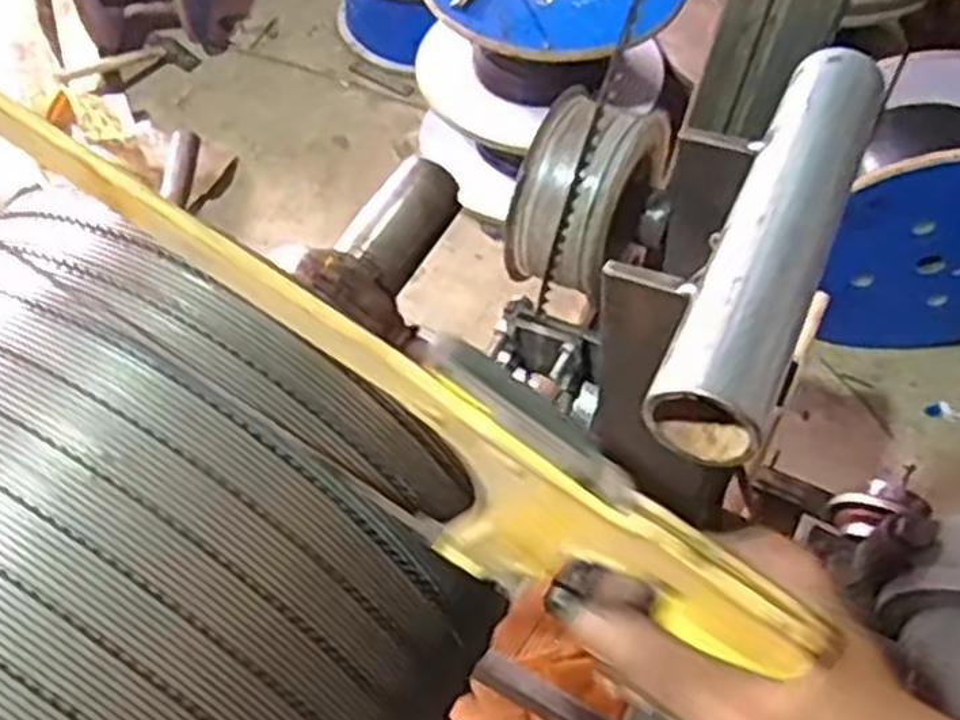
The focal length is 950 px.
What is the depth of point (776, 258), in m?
0.30
